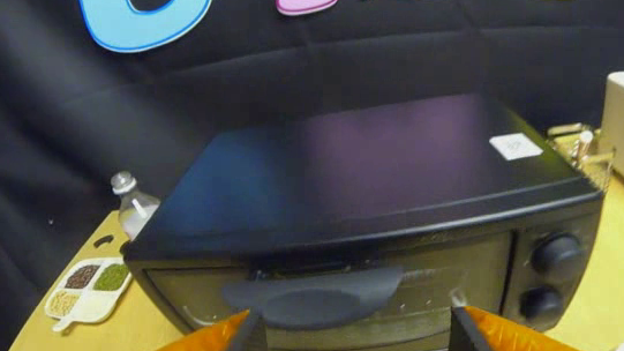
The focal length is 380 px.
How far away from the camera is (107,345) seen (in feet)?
1.255

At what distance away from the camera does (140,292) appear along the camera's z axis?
470 millimetres

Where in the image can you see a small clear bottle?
(132, 198)

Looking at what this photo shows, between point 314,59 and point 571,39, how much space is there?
1.851ft

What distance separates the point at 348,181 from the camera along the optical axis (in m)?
0.257

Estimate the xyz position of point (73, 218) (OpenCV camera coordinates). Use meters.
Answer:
(-0.568, 0.120, 0.762)

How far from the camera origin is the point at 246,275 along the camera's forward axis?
22.5 cm

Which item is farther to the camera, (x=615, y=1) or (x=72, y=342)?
(x=615, y=1)

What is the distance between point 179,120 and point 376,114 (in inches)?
18.46

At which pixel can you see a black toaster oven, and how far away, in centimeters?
[365,218], 21.5 centimeters

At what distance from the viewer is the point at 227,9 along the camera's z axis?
0.608 metres

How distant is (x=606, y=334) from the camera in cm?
24.2

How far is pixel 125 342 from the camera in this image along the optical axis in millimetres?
386

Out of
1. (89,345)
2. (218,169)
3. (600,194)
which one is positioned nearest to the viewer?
(600,194)

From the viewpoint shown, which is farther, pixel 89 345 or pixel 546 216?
pixel 89 345

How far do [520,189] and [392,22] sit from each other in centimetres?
53.5

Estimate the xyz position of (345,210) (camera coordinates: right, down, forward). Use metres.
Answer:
(0.020, 0.024, 0.227)

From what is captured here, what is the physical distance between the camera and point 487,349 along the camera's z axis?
0.102 metres

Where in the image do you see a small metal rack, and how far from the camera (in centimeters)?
(581,147), 38.9 centimeters

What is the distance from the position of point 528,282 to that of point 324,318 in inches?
5.87
